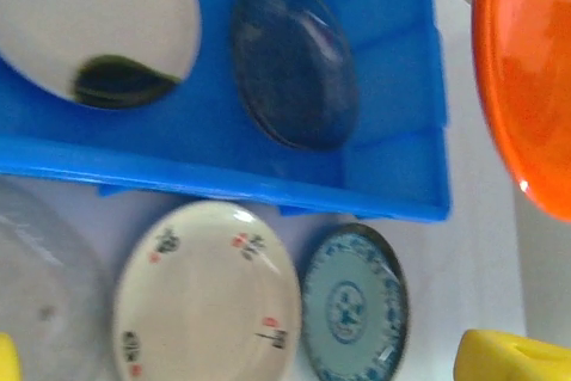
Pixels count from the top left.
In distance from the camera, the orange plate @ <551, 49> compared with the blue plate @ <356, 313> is closer.
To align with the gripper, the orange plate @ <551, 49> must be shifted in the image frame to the left.
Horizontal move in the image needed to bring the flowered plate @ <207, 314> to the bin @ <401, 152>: right.
